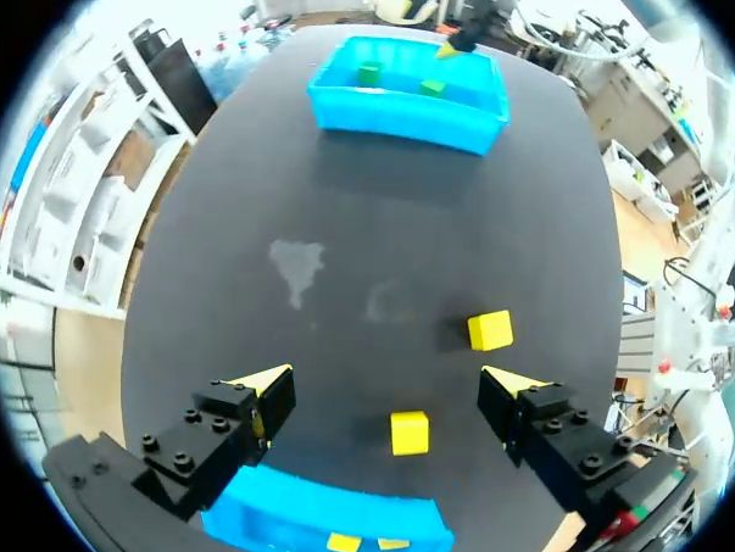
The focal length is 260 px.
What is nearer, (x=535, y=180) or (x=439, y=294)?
(x=439, y=294)

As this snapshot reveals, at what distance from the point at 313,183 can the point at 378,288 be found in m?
0.140

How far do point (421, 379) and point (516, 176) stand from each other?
26.9cm

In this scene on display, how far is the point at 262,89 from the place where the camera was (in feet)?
1.079

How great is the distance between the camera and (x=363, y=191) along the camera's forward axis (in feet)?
0.878

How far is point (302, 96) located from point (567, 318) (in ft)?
1.550

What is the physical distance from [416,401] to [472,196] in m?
0.225

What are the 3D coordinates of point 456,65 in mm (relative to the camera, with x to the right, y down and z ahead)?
(125, -317, 269)

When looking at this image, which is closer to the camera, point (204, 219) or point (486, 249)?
point (486, 249)

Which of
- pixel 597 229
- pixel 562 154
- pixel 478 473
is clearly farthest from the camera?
pixel 562 154

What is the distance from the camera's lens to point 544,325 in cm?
22.6

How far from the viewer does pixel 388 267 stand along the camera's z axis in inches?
9.72

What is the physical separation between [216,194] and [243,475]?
0.321m

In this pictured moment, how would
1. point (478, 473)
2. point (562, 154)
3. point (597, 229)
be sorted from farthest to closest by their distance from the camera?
point (562, 154)
point (597, 229)
point (478, 473)

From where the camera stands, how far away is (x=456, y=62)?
0.265 metres

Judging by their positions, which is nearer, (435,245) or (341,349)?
(341,349)

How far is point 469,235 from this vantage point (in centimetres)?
25.2

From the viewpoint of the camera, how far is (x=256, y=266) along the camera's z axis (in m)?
0.252

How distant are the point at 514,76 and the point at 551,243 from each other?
0.379m

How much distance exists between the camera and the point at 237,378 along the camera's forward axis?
226mm

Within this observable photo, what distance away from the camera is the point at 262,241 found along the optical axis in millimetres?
259

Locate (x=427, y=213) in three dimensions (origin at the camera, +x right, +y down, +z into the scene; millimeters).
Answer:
(62, -66, 259)

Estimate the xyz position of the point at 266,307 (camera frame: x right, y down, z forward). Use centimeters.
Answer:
(-10.2, 3.1, 24.2)
